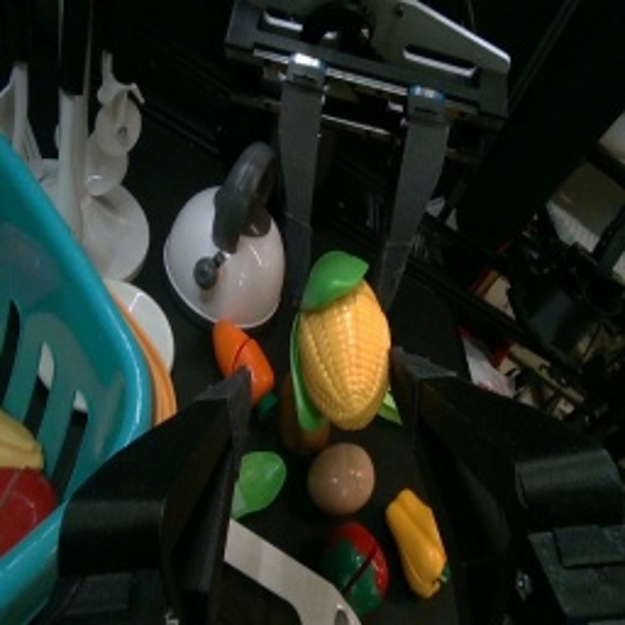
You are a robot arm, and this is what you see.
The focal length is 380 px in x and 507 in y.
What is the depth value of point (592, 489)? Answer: It's about 0.072 m away.
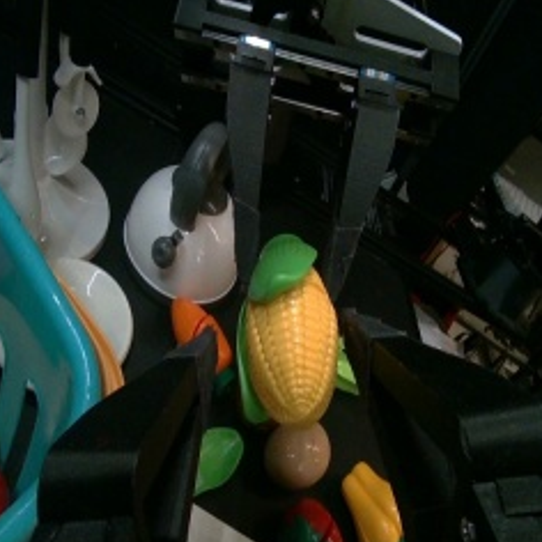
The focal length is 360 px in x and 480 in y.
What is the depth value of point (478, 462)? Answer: It's about 0.070 m away.
